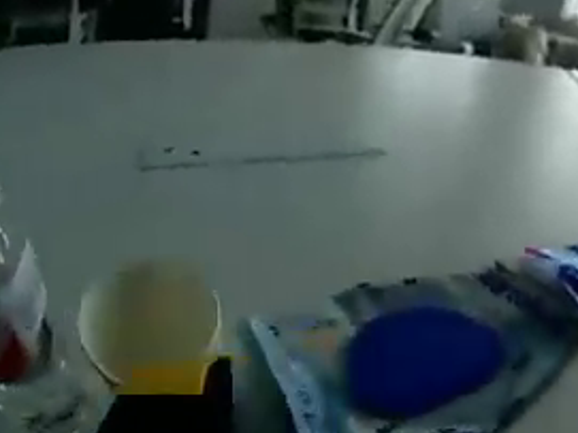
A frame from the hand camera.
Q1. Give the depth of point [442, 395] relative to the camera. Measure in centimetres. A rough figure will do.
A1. ~24 centimetres

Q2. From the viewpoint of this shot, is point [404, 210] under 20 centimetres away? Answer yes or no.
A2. no

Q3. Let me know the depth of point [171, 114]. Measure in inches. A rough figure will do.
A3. ~24 inches

